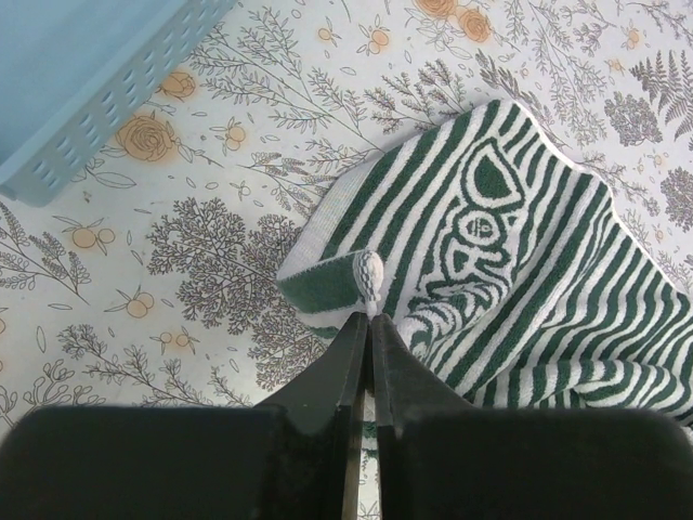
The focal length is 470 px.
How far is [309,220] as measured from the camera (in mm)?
305

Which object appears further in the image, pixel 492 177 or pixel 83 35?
pixel 492 177

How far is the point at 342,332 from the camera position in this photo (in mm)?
127

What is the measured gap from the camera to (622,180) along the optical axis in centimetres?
40.3

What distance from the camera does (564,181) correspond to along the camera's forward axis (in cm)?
37.6

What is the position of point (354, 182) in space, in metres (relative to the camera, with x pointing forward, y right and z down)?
(0.318, 0.006, -0.053)

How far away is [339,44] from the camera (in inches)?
12.85

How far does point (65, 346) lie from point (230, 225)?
0.108m

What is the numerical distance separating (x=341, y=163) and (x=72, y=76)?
16.2 centimetres

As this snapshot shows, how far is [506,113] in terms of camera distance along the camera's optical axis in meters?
0.354

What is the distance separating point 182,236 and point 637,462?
0.276 metres

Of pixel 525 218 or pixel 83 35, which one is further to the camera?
pixel 525 218

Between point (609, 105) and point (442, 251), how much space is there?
230 mm

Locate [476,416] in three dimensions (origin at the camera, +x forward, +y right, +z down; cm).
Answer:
(3.3, 1.0, 1.1)

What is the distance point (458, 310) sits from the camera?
306 millimetres

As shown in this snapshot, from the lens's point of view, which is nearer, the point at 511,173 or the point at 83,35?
the point at 83,35

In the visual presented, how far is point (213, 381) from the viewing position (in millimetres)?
275
